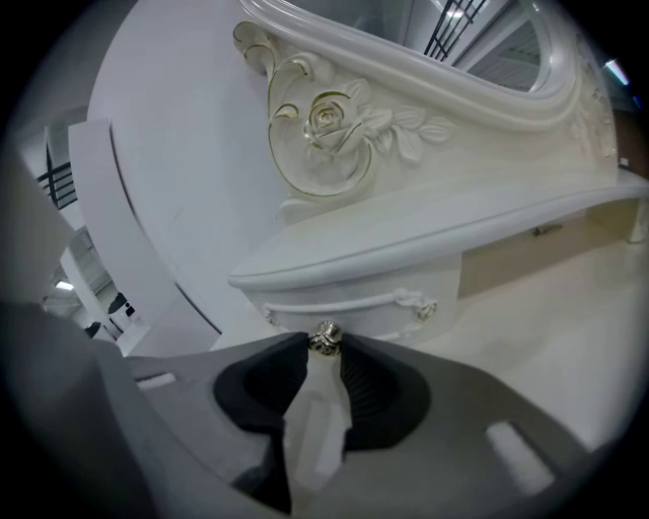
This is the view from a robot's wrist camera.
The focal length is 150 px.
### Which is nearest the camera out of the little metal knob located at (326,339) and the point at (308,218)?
little metal knob located at (326,339)

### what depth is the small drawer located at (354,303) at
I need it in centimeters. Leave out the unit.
10.0

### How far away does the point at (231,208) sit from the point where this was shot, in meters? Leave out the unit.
0.277

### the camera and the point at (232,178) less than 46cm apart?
Yes

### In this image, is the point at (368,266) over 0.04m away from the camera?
Yes

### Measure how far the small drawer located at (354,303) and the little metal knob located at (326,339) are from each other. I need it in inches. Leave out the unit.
1.4

